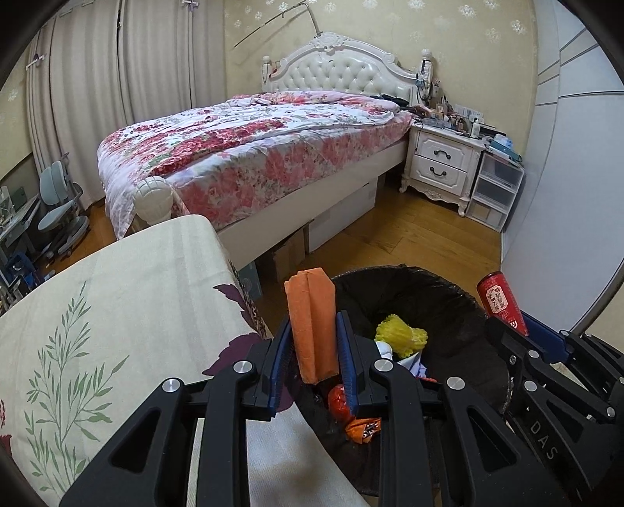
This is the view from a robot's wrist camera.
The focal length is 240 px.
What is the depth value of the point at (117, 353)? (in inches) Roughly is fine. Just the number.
5
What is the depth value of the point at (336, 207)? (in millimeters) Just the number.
1152
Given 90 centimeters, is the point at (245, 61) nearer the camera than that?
no
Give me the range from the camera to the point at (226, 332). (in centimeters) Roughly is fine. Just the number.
16
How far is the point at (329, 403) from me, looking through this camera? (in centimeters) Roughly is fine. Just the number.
26
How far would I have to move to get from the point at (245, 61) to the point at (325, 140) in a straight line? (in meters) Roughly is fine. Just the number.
2.71
